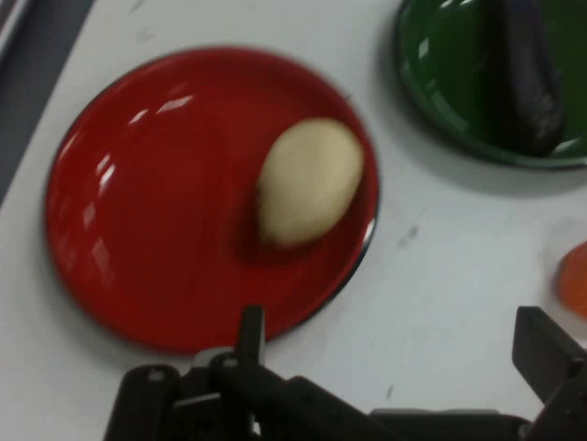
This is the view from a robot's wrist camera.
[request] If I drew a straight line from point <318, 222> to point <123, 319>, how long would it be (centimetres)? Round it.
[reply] Approx. 15 cm
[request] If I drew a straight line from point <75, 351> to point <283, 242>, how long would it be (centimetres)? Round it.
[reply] Approx. 16 cm
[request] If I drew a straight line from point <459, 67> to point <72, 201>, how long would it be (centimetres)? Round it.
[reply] Approx. 33 cm
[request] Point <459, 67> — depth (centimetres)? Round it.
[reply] Approx. 48 cm
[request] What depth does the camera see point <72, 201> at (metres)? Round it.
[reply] Approx. 0.43 m
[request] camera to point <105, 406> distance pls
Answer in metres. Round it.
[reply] Approx. 0.38 m
